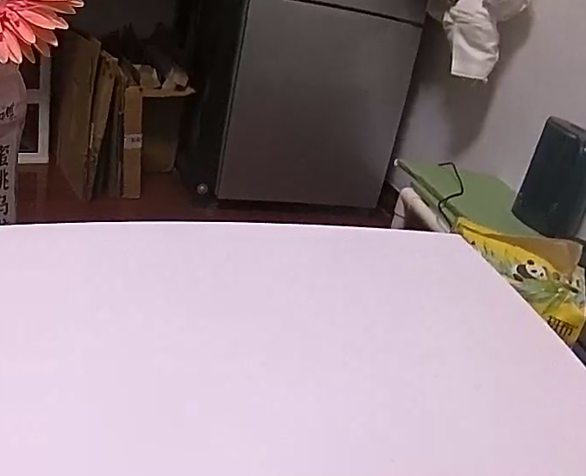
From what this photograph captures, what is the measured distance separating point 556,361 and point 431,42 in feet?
5.324

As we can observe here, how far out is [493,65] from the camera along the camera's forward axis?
4.872 feet

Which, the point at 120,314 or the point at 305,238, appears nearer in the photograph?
the point at 120,314

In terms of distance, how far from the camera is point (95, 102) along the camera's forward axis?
1.624 metres

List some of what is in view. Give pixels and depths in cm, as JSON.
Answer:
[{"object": "large flat white foam slab", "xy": [271, 399], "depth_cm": 22.0}]

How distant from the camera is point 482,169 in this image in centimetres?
165.0

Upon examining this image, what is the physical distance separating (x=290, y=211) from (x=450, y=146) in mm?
503

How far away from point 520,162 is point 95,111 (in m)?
1.081

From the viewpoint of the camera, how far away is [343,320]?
0.908 feet

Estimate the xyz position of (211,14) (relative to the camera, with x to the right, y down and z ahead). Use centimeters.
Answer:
(-20.5, -64.7, 175.7)

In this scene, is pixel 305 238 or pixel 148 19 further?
pixel 148 19

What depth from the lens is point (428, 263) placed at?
35.2 centimetres

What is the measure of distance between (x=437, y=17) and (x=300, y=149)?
0.540m

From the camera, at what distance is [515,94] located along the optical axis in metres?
1.511

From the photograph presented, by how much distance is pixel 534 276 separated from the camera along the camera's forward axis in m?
0.519

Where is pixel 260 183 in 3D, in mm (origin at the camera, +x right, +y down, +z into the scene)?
(-90, -155, 1829)

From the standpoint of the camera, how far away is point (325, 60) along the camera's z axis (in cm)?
169.9
